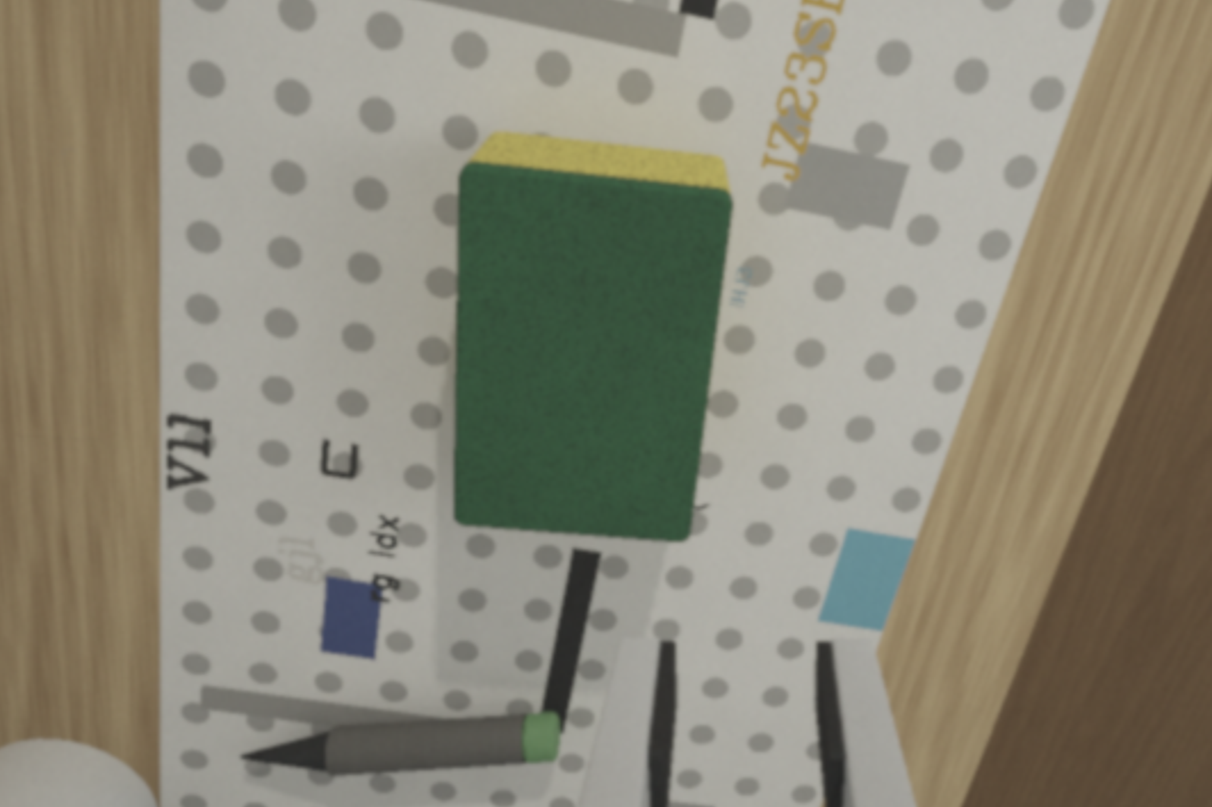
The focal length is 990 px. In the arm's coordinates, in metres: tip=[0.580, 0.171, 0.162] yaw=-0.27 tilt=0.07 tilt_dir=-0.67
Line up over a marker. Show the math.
Marker: at (422, 746)
Where the gripper would land: (715, 344)
Offset right in the image ≈ -0.093 m
Offset up in the image ≈ -0.144 m
Image right, in the arm's axes = (cos(yaw), sin(yaw)) = (cos(-0.27), sin(-0.27)) = (0.964, -0.267)
Image up, in the arm's axes = (-sin(yaw), cos(yaw)) = (0.267, 0.964)
Move = offset right × image right + offset up × image up = -0.093 × (0.964, -0.267) + (-0.144) × (0.267, 0.964) = (-0.128, -0.114) m
Goal = tip + move = (0.580, 0.171) + (-0.128, -0.114) = (0.452, 0.057) m
Distance to move = √((-0.128)² + (-0.114)²) = 0.171 m
Already lined up (within 0.02 m)? 0.171 ≥ 0.02, so no
